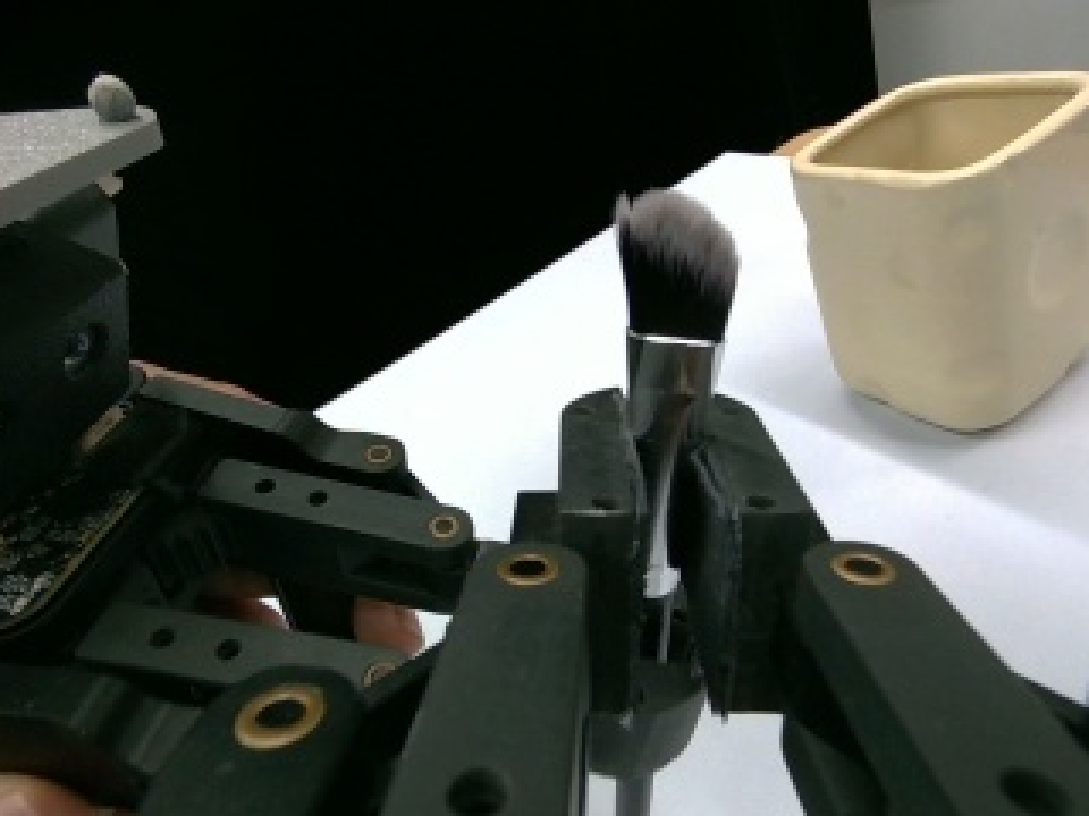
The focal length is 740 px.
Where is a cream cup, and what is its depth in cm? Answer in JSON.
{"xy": [961, 239], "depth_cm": 22.5}
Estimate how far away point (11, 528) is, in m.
0.116
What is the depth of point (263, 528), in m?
0.131
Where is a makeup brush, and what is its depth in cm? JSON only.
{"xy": [672, 314], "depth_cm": 8.4}
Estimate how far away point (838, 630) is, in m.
0.063
